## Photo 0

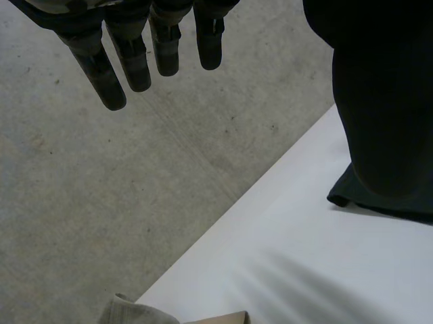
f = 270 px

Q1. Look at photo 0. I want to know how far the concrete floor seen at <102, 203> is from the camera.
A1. 60.2 centimetres

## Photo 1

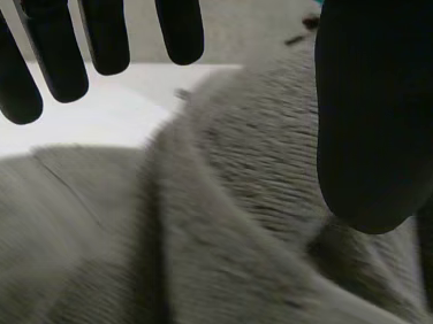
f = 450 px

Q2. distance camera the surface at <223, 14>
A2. 91.9 centimetres

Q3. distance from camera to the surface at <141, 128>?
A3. 45.7 centimetres

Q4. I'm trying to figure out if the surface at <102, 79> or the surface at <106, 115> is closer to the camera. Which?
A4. the surface at <106, 115>

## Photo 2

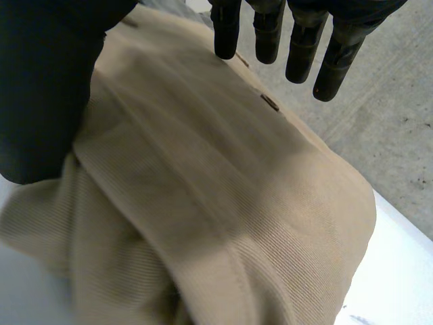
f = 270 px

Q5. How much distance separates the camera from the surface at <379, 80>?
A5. 59.9 centimetres

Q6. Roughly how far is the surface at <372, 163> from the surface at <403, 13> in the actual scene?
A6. 33.0 centimetres

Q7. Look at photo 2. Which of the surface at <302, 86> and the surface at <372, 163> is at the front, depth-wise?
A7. the surface at <372, 163>

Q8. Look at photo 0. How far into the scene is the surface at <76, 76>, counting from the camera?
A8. 60.2 centimetres

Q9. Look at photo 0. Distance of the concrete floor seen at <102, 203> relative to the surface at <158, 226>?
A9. 13.9 centimetres

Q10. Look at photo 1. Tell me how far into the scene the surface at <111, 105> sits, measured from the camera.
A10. 52.0 centimetres

